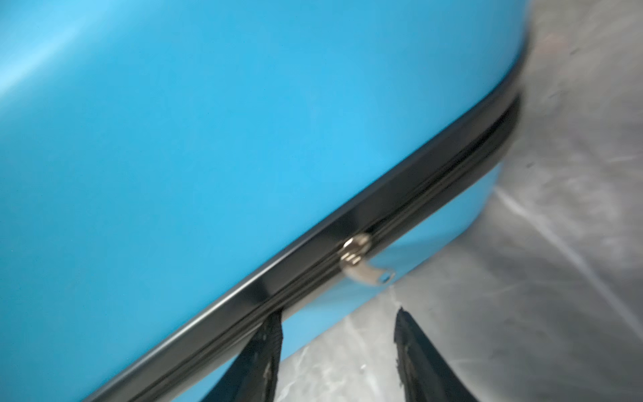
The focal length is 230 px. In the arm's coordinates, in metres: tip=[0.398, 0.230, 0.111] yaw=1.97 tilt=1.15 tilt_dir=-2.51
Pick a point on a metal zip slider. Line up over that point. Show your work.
Metal zip slider: pixel (356, 267)
Spot straight below the gripper: (395, 340)
Offset right in the picture ≈ 0.012 m, ignoring height (the point only appears left of the landing spot because of the viewpoint)
Offset up in the picture ≈ 0.020 m
Picture right, in the arm's axes = (cos(yaw), sin(yaw)) = (cos(1.97), sin(1.97)) = (-0.389, 0.921)
Picture up, in the arm's axes = (-sin(yaw), cos(yaw)) = (-0.921, -0.389)
Move = offset right * picture right + offset up * picture up = 0.012 * (-0.389, 0.921) + 0.020 * (-0.921, -0.389) = (-0.023, 0.003) m
New position = tip + move = (0.398, 0.230) + (-0.023, 0.003) = (0.375, 0.233) m
Length of the move = sqrt((-0.023)^2 + 0.003^2) = 0.023 m
Lined up to begin with (within 0.02 m)? 0.023 >= 0.02, so no
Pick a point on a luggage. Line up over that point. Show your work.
Luggage: pixel (242, 152)
Spot straight below the gripper: (395, 340)
Offset right in the picture ≈ 0.012 m, ignoring height (the point only appears left of the landing spot because of the viewpoint)
Offset up in the picture ≈ 0.024 m
Picture right, in the arm's axes = (cos(yaw), sin(yaw)) = (cos(1.97), sin(1.97)) = (-0.389, 0.921)
Picture up, in the arm's axes = (-sin(yaw), cos(yaw)) = (-0.921, -0.389)
Move = offset right * picture right + offset up * picture up = 0.012 * (-0.389, 0.921) + 0.024 * (-0.921, -0.389) = (-0.027, 0.002) m
New position = tip + move = (0.398, 0.230) + (-0.027, 0.002) = (0.371, 0.232) m
Length of the move = sqrt((-0.027)^2 + 0.002^2) = 0.027 m
Lined up to begin with (within 0.02 m)? 0.027 >= 0.02, so no
